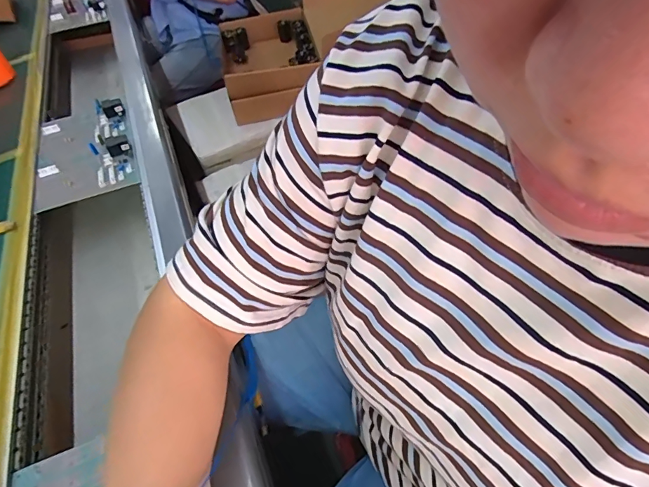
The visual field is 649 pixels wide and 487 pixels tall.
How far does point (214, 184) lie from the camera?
93.2 centimetres

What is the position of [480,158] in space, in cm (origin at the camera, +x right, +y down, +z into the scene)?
(7.7, -4.2, 20.8)

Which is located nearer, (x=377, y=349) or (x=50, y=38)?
(x=377, y=349)

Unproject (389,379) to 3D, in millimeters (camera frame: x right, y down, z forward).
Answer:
(40, 85, 263)

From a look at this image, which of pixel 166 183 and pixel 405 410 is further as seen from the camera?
pixel 166 183

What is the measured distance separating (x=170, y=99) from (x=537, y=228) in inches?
49.40

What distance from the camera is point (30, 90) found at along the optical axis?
784mm

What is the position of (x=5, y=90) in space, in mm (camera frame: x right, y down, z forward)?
(-625, -300, 822)

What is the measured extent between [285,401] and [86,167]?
1.473 ft

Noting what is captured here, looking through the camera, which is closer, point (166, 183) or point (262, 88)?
point (166, 183)

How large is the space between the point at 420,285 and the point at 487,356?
49 mm

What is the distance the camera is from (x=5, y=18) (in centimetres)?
102.5

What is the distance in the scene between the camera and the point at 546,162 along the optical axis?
0.296 ft

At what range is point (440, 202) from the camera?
221 millimetres

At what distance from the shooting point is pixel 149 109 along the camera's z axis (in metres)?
0.701

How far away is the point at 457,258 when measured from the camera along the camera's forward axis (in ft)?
0.726

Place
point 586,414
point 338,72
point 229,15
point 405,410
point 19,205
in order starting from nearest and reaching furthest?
1. point 586,414
2. point 338,72
3. point 405,410
4. point 19,205
5. point 229,15

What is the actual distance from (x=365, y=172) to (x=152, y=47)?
1.311 metres

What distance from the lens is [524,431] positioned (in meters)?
0.209

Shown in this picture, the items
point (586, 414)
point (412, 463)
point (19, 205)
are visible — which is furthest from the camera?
point (19, 205)

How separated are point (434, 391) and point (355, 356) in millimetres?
61

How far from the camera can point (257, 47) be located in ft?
3.939

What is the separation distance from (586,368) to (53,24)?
1.294m
